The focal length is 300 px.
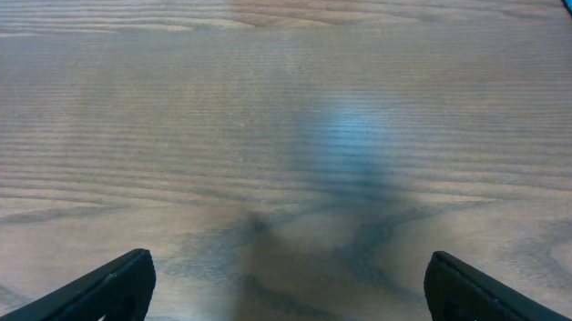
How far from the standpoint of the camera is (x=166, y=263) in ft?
0.601

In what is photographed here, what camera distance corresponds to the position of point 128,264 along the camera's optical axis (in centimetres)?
8.2

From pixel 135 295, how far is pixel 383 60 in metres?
0.247

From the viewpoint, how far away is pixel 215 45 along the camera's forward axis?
268 mm

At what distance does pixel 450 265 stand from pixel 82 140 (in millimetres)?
253

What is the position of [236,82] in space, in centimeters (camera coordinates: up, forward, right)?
(6.6, 24.8, -4.2)

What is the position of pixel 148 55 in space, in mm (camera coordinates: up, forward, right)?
(94, 264, -124)

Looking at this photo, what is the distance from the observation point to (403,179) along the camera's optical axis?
0.668 ft

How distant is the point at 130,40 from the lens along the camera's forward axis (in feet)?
0.900

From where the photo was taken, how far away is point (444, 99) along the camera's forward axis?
0.234 metres

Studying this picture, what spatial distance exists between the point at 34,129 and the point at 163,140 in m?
0.108

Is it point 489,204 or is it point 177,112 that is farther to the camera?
point 177,112

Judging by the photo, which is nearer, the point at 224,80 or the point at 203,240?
the point at 203,240

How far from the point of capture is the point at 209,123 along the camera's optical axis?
23.0 cm

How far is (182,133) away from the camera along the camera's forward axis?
0.226 meters

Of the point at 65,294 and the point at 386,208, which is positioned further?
the point at 386,208

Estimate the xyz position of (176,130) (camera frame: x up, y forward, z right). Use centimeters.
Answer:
(2.3, 22.7, -8.5)

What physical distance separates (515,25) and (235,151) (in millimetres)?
281

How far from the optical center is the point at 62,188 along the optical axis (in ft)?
0.682

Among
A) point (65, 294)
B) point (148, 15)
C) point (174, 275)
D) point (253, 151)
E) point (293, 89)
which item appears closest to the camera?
point (65, 294)

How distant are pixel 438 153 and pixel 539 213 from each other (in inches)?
2.80

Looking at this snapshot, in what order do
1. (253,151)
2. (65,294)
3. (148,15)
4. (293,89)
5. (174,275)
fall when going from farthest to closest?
(148,15)
(293,89)
(253,151)
(174,275)
(65,294)

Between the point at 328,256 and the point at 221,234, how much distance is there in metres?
0.069
